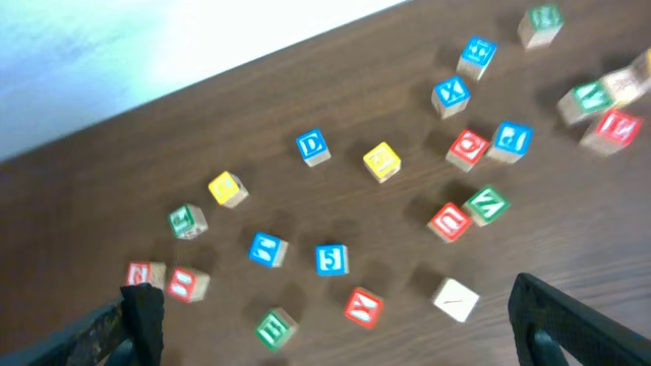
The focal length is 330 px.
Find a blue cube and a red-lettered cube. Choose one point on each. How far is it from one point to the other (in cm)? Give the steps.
Blue cube: at (331, 253), depth ~ 35.3 cm
Red-lettered cube: at (451, 222), depth ~ 33.7 cm
Gap in the image plane ~ 12.7 cm
Depth gap = 35.3 - 33.7 = 1.6 cm
Straight-line distance = sqrt(gap in the image plane**2 + depth gap**2) = sqrt(12.7**2 + 1.6**2) = 12.8 cm
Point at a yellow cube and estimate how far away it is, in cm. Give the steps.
Location: (380, 159)
Edges: (372, 149), (392, 174)
Apparent size = sqrt((392 - 372)**2 + (174 - 149)**2) = 32 px
Real size ~ 3.5 cm
Depth = focal length * real size / apparent size = 330 * 3.5 / 32 = 36.1 cm
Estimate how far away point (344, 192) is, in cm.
39.8
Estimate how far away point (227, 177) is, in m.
0.399
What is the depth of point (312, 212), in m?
0.400
